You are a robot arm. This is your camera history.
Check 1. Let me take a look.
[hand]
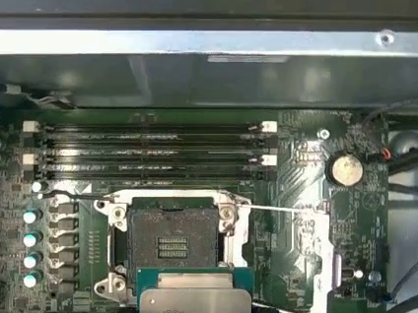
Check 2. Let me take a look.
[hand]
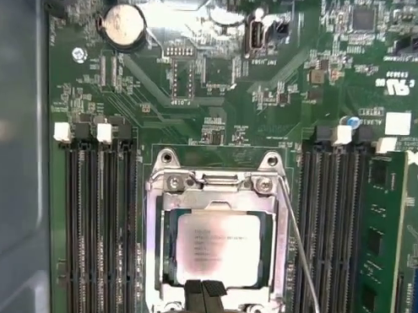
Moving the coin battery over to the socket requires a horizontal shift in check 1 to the left.
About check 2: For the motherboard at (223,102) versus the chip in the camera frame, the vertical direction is down.
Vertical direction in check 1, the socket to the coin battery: up.
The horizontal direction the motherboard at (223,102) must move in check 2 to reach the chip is right.
